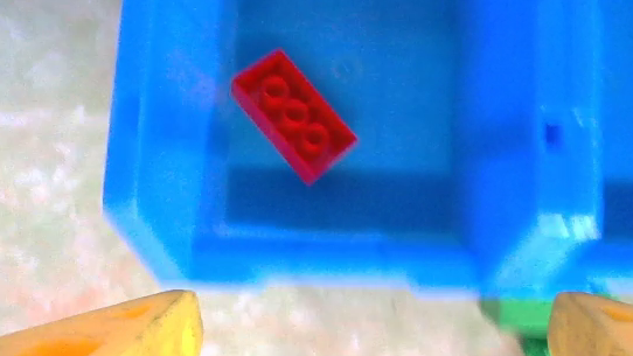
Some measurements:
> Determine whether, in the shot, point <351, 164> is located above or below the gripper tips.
above
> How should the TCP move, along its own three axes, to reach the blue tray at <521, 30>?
right: 5.5 centimetres, up: 2.4 centimetres, forward: 10.6 centimetres
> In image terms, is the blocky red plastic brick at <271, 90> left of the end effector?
yes
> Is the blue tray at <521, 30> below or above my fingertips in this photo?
above
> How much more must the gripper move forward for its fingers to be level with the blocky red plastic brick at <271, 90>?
14.7 centimetres
